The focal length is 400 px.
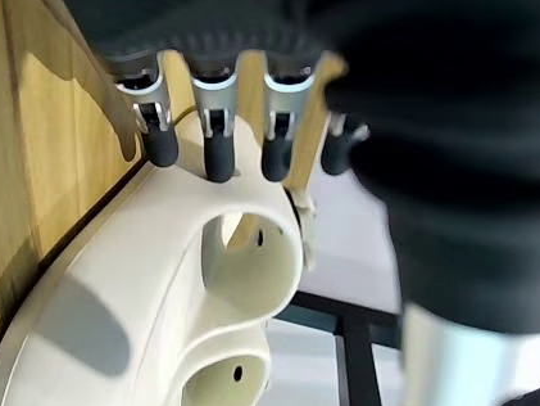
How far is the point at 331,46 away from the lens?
0.064 metres

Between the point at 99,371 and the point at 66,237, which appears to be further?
the point at 66,237

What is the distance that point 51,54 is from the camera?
129 mm

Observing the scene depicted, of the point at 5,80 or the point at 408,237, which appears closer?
the point at 408,237

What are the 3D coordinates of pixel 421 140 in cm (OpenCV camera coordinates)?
(2.3, -0.9, 6.1)

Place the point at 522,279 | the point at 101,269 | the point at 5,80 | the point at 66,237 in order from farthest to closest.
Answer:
the point at 66,237, the point at 101,269, the point at 5,80, the point at 522,279

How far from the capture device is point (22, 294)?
0.142 metres

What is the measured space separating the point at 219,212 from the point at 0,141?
7.4 centimetres

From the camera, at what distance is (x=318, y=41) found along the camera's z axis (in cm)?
6.4

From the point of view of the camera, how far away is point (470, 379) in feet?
0.239

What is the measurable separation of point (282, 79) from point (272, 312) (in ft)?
0.317

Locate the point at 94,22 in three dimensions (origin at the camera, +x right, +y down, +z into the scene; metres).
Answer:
(-0.029, -0.029, 0.070)

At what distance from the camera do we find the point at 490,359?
0.070m

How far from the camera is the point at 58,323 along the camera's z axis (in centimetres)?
12.6

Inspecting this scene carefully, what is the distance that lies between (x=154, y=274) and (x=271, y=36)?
0.311 feet

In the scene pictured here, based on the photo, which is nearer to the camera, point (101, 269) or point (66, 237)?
point (101, 269)

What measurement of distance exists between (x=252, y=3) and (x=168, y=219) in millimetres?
103

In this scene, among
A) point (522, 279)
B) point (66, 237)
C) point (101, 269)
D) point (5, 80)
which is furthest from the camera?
point (66, 237)

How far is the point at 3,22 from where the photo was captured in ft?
0.356

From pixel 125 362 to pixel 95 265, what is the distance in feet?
0.114

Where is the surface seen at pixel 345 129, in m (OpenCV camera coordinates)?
(0.024, -0.023, 0.130)

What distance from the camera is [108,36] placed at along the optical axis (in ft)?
0.236

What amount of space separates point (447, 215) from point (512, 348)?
0.104 feet
